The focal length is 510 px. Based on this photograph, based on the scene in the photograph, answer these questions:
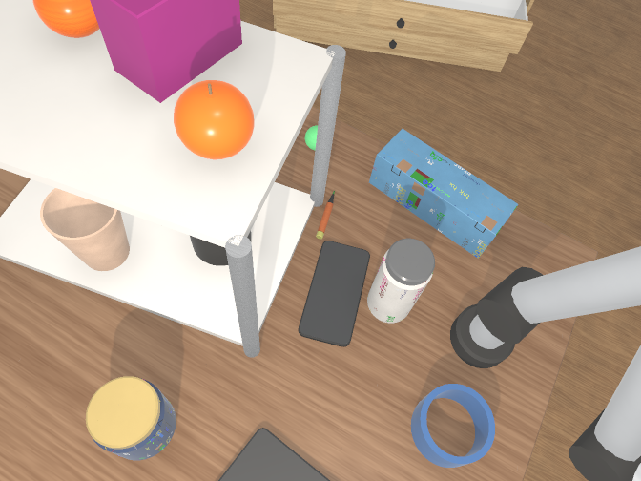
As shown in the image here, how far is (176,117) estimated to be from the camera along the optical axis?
1.378 feet

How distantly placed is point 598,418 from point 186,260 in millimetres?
547

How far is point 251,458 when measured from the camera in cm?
59.7

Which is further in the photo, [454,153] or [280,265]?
[454,153]

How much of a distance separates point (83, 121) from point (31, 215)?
32.9 cm

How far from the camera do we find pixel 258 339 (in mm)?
619

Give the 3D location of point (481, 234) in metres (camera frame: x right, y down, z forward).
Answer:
(0.230, -0.009, 0.718)

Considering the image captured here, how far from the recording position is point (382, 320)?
0.694 metres

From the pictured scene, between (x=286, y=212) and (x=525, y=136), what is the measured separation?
4.244 feet

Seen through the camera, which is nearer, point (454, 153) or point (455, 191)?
point (455, 191)

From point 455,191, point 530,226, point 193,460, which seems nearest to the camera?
point 193,460

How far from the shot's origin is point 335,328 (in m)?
0.684

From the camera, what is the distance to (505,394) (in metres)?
0.667

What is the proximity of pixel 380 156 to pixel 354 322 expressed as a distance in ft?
0.805

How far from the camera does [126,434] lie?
52.0cm

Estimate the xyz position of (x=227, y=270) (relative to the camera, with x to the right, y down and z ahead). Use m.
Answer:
(-0.127, 0.041, 0.709)

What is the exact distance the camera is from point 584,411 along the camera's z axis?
130.8cm
